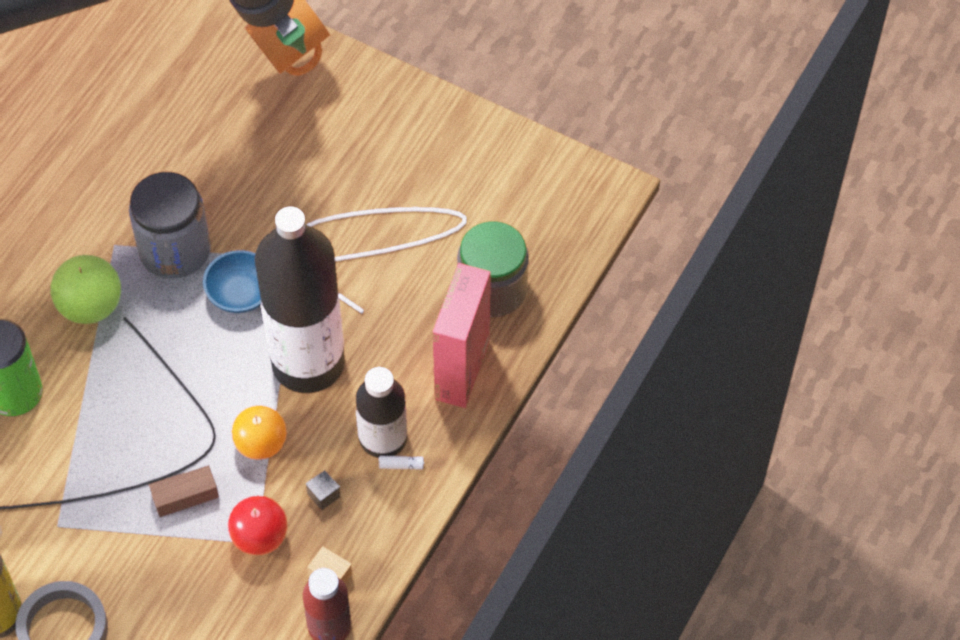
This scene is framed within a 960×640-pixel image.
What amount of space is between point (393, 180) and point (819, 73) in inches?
30.45

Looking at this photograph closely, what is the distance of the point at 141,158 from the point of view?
2.801m

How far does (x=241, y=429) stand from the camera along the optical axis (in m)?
2.550

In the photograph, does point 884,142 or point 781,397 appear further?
point 884,142

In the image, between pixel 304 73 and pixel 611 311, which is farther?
pixel 611 311

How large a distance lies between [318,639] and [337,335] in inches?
13.72

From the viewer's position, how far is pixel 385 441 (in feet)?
8.385

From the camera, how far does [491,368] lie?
8.705 ft

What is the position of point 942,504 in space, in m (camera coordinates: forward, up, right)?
(3.299, -0.271, 0.681)

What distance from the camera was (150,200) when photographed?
2.633 metres

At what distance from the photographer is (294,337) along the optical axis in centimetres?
251.9

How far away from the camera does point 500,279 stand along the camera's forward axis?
8.576ft

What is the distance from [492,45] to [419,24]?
12.9 centimetres

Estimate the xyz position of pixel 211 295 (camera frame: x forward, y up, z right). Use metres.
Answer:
(2.681, 0.029, -0.321)

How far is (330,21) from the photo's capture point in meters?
3.739

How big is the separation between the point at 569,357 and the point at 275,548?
1001 mm

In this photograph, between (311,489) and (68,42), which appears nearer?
(311,489)

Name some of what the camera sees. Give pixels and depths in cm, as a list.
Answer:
- bottle [381,414]: 250.5 cm
- cube [323,490]: 254.2 cm
